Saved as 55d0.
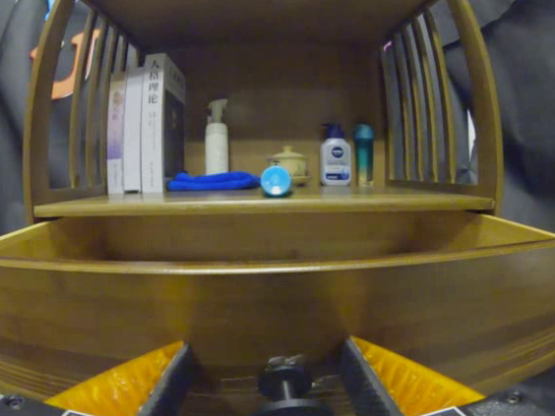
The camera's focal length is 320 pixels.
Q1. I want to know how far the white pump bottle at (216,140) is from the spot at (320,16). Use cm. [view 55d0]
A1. 34.0 cm

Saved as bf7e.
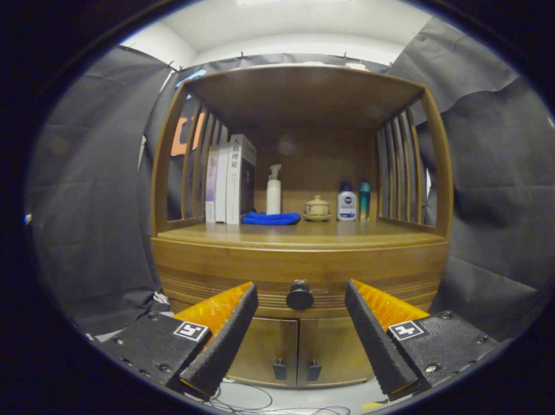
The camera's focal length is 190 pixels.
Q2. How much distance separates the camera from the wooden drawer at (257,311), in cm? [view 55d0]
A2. 13.4 cm

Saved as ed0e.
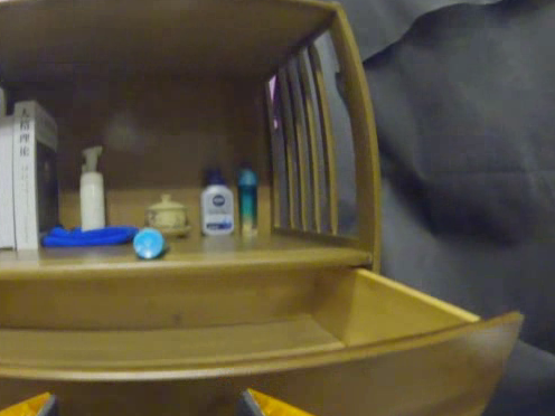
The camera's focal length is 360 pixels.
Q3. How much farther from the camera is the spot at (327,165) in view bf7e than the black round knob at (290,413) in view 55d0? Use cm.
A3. 48.9 cm

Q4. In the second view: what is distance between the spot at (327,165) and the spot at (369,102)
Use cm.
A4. 28.0 cm

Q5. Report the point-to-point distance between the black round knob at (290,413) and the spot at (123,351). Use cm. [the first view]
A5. 9.1 cm

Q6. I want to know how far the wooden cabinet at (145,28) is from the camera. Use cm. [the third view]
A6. 44.9 cm

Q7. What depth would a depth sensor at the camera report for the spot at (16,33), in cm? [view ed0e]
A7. 35.8 cm

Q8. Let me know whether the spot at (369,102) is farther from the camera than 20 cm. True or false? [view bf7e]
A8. True

